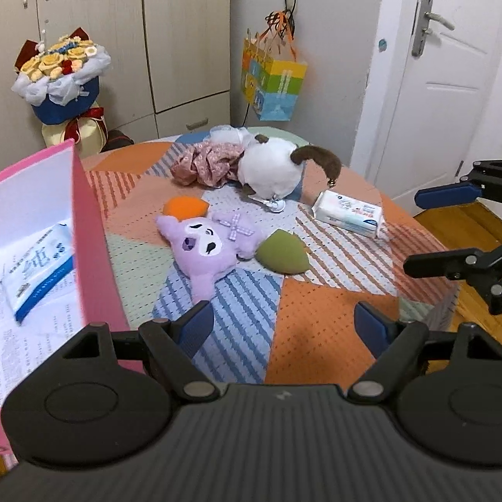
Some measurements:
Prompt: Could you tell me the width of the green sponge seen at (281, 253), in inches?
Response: about 2.1 in

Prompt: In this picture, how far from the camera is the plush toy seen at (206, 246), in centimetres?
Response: about 26.5 cm

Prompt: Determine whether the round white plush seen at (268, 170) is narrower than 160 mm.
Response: yes

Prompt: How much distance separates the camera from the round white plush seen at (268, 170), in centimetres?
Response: about 31.2 cm

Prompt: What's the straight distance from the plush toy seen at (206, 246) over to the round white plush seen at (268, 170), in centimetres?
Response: about 11.1 cm

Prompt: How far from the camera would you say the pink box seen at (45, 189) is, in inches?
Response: about 10.4 in

